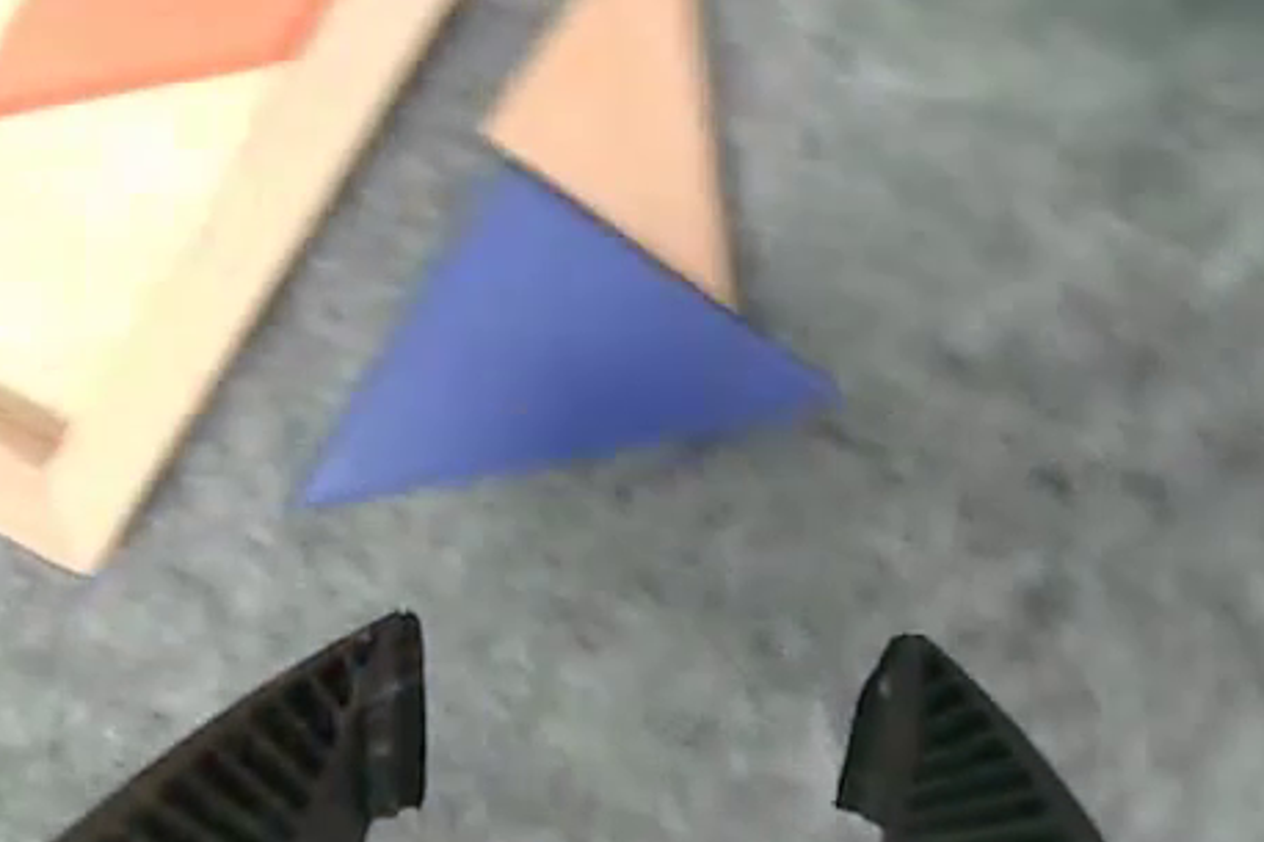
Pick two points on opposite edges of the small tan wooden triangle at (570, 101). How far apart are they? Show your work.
Actual span ~ 2.4 cm
Opposite edges: (493, 111), (712, 85)
Span in the image = sqrt((712 - 493)**2 + (111 - 85)**2) = 221 px
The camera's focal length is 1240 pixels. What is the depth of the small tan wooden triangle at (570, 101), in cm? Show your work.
Depth = focal length * actual span / span in the image = 1240 * 2.4 / 221 = 13.5 cm
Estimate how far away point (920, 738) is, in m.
0.107
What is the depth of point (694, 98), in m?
0.136
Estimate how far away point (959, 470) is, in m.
0.159
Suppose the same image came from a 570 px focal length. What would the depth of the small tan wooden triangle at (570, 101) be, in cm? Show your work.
Depth = focal length * actual span / span in the image = 570 * 2.4 / 221 = 6.2 cm
